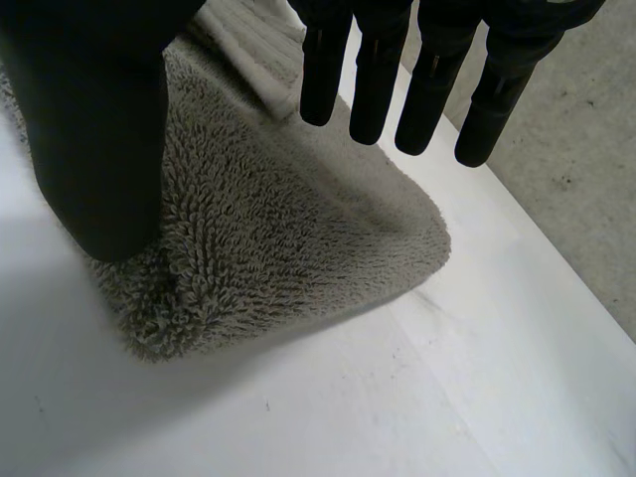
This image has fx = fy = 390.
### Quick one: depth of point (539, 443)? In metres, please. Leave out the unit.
0.228

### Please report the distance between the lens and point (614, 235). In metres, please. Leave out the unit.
0.586

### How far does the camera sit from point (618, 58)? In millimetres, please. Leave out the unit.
558

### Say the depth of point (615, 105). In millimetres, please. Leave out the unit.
566

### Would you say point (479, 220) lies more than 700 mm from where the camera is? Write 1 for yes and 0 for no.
0

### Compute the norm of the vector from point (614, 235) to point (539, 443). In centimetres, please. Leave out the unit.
49.6

